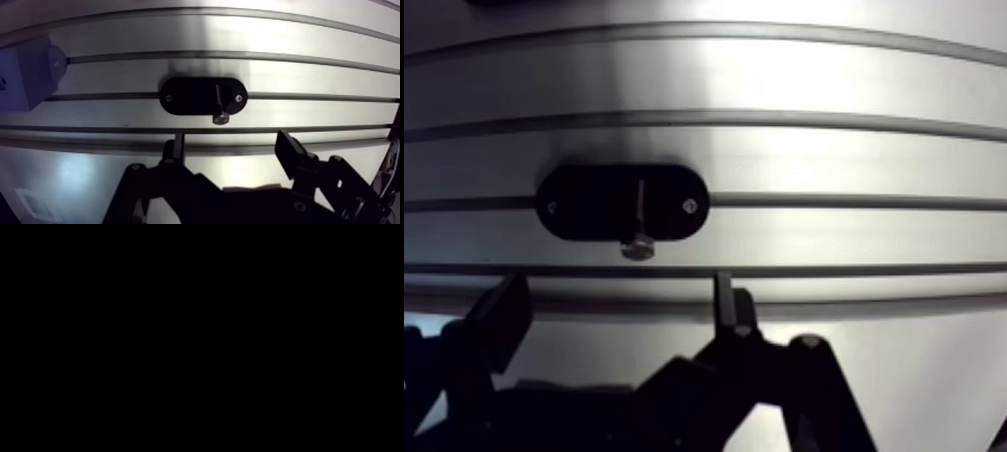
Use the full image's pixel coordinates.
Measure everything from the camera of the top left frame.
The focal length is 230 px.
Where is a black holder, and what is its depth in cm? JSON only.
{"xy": [184, 95], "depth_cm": 26.0}
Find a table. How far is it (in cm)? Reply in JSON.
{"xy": [268, 71], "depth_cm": 26.0}
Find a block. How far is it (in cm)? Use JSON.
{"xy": [24, 74], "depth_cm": 19.6}
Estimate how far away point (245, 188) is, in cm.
32.9
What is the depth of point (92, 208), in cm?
35.7
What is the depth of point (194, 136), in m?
0.303
